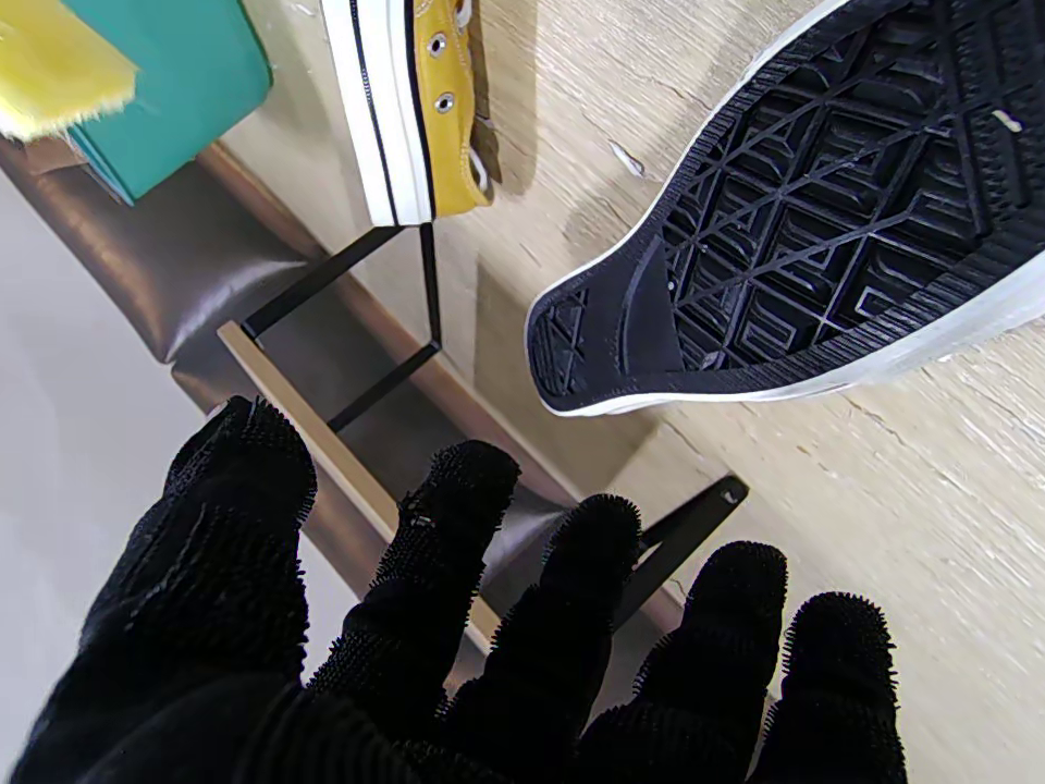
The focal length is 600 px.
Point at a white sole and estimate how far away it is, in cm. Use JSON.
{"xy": [370, 50], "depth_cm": 23.0}
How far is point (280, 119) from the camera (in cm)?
51.5
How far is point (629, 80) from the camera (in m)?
0.215
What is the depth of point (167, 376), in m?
0.572
